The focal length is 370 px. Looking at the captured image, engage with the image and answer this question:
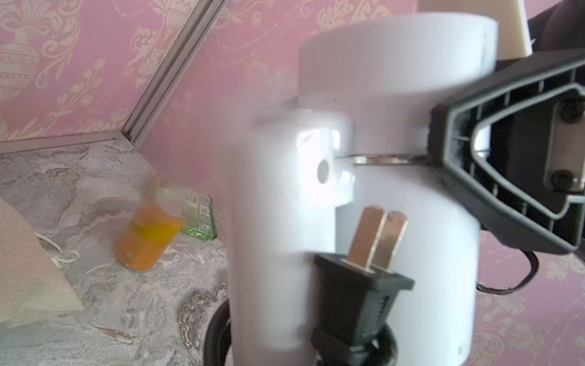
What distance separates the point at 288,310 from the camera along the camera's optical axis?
9.5 centimetres

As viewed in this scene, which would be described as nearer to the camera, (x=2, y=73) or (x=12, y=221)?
(x=12, y=221)

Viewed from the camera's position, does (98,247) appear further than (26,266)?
Yes

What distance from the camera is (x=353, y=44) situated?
0.117 metres

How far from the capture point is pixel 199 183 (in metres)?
0.819

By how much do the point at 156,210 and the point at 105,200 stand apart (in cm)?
16.7

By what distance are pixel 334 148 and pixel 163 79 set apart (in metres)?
0.749

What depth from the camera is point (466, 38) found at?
11.5 centimetres

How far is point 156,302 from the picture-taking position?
1.717 feet

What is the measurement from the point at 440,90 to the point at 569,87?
4.8cm

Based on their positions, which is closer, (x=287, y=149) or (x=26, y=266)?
(x=287, y=149)

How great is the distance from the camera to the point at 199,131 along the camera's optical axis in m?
0.796

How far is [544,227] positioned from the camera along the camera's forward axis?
0.426ft

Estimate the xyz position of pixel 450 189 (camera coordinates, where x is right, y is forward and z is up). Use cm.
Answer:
(4.6, 11.4, -0.2)

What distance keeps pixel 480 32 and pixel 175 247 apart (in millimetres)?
599

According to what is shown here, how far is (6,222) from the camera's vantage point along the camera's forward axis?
369mm

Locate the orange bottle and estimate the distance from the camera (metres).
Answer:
(149, 235), 0.499 metres

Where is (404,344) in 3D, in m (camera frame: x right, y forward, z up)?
(0.036, 0.124, -0.050)
